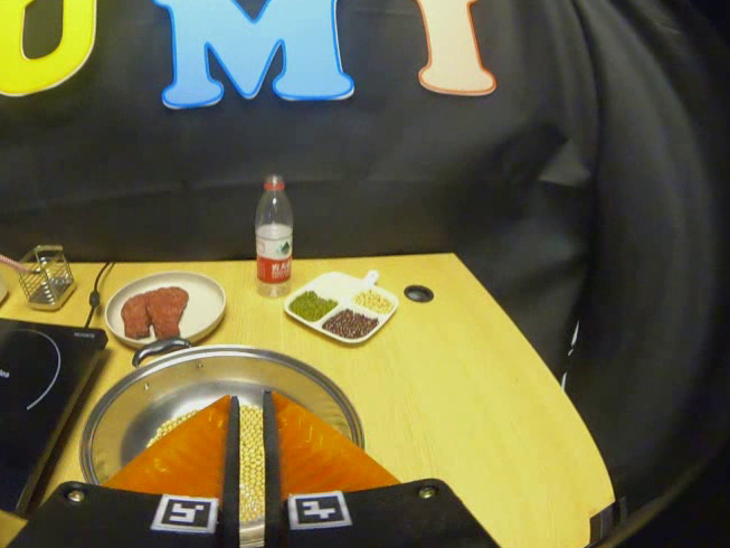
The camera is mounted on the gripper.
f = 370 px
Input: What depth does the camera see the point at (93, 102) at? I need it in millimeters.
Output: Approximately 419 mm.
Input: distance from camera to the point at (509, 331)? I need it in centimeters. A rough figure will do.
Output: Approximately 58 cm.
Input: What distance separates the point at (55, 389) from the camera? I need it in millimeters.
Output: Approximately 277 mm.
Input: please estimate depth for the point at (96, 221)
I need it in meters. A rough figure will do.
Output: Approximately 0.55 m.
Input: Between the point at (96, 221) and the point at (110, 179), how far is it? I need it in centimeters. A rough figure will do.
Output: Approximately 11 cm.
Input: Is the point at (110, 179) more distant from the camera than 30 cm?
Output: Yes.
